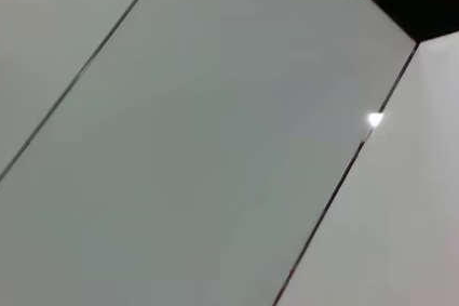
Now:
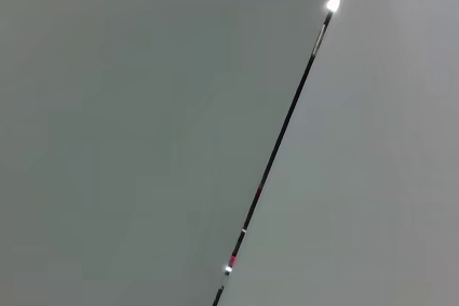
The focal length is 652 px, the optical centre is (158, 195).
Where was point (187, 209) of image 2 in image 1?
[253, 241]
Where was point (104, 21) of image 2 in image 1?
[211, 93]
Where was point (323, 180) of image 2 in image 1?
[362, 232]
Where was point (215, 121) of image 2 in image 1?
[282, 179]
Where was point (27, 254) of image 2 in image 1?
[133, 252]
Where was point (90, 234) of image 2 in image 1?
[179, 246]
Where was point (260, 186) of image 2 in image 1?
[311, 233]
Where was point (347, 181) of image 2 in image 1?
[380, 234]
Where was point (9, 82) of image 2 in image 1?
[139, 126]
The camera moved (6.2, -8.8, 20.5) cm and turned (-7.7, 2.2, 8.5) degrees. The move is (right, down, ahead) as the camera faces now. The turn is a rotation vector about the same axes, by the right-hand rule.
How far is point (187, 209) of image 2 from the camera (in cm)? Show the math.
In image 1: (253, 241)
Lens distortion: small
With the camera's turn undone = (253, 241) rotated by (7.7, -2.2, -8.5) degrees = (227, 141)
Disparity in y = 141 - 209 = -68 px
Pixels from centre = 141 - 195 = -54 px
Depth = (focal length * move down - pixels from centre * move ahead) / disparity = (652 * (-8.8) - (-54) * 20.5) / (-68) = (-5737.6 - (-1107)) / (-68) = -4630.6 / (-68) = 68.1 cm
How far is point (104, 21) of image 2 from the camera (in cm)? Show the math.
In image 1: (211, 93)
Lens distortion: small
With the camera's turn undone = (211, 93) rotated by (7.7, -2.2, -8.5) degrees = (164, -4)
Disparity in x = 164 - 104 = 60 px
Pixels from centre = 164 - 158 = 6 px
Depth = (focal length * move right - pixels from centre * move ahead) / disparity = (652 * 6.2 - 6 * 20.5) / 60 = (4042.4 - 123) / 60 = 3919.4 / 60 = 65.3 cm
